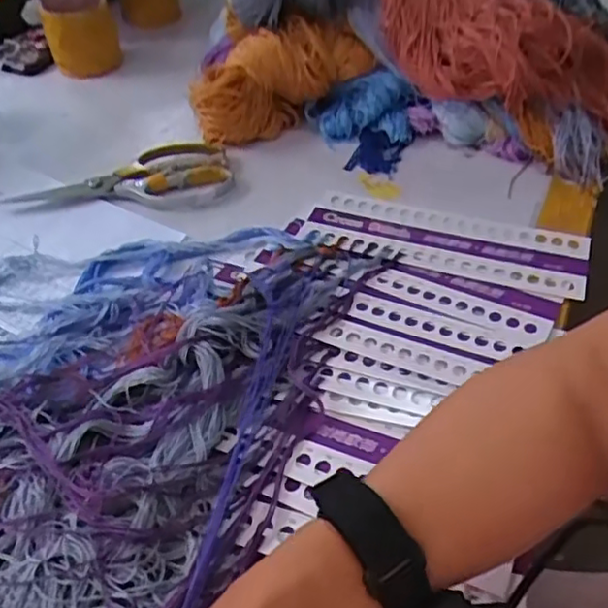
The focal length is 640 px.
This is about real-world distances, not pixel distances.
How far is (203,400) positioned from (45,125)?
0.49 m

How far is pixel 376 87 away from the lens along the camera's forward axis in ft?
2.40

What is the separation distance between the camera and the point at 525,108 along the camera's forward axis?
2.104ft

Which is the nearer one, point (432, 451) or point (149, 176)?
point (432, 451)

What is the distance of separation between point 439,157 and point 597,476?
18.25 inches

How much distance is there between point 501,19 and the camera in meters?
0.67

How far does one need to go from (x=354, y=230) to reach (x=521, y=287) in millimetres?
156

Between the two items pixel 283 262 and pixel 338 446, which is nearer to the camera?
pixel 338 446

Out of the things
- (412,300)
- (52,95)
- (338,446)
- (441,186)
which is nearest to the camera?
(338,446)

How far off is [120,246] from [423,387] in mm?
303

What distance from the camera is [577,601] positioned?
1.388 ft

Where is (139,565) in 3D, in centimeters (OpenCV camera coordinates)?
(-9.0, 14.4, 35.2)

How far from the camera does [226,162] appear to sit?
2.185 ft

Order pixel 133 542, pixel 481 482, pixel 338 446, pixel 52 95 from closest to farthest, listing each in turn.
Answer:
pixel 481 482
pixel 133 542
pixel 338 446
pixel 52 95

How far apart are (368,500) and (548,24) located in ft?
1.96

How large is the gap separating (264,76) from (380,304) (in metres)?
0.32

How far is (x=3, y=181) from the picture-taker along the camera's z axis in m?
0.67

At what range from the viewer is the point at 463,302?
50.6 centimetres

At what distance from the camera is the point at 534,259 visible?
1.790ft

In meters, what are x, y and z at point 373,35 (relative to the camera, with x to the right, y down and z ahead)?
(0.078, -0.300, 0.720)

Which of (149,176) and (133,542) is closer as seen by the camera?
(133,542)

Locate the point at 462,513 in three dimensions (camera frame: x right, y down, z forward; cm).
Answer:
(7.7, 10.2, 31.1)

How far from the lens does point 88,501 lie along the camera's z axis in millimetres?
362
